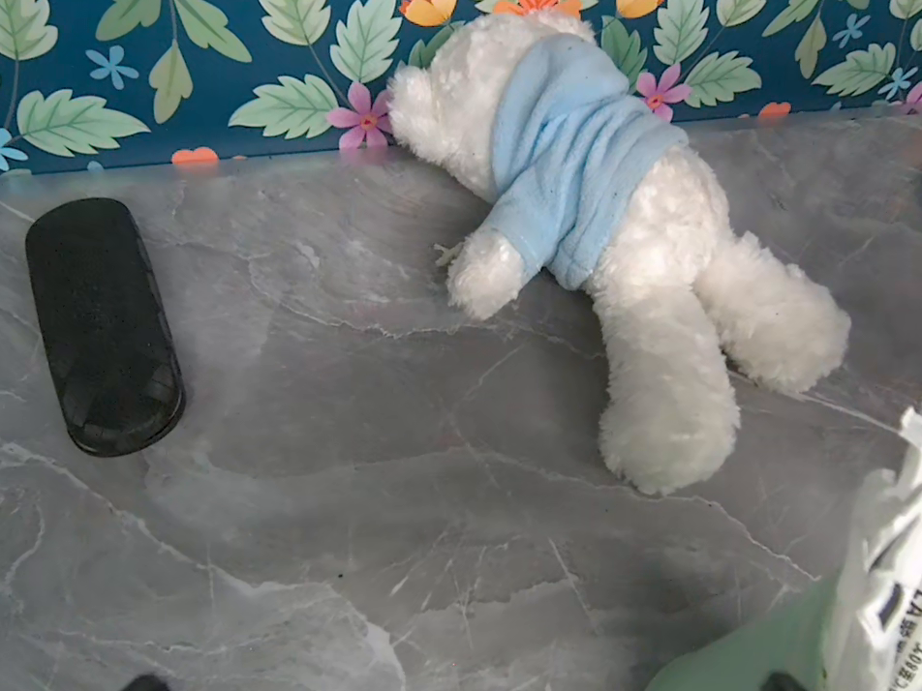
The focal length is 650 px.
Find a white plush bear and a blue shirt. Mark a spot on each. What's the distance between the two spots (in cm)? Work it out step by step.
White plush bear: pixel (612, 199), depth: about 35.5 cm
Blue shirt: pixel (579, 138), depth: about 36.6 cm
Gap in the image plane: about 3.8 cm
Depth gap = 36.6 - 35.5 = 1.1 cm
Total distance = sqrt(gap in the image plane^2 + depth gap^2) = sqrt(3.8^2 + 1.1^2) = 4.0 cm
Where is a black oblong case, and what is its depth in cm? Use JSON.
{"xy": [108, 345], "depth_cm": 34.5}
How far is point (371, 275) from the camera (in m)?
0.432
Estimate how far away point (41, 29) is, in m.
0.388
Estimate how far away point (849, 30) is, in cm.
53.7
